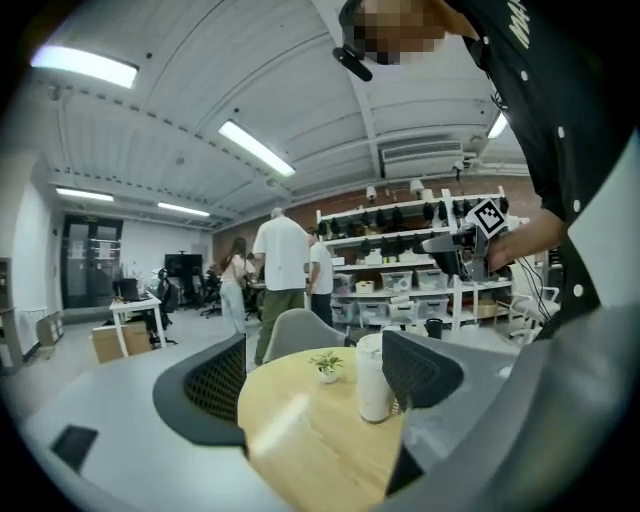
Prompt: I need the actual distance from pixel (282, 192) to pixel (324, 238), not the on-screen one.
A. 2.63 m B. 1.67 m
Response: B.

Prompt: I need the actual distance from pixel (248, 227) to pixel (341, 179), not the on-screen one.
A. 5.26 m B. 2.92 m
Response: B.

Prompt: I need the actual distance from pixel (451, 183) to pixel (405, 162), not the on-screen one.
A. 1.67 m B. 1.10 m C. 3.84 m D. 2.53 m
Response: B.

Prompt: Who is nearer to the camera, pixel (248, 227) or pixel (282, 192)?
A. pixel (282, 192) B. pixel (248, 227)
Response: A.

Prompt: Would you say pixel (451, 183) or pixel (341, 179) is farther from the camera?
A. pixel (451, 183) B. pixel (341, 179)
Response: B.

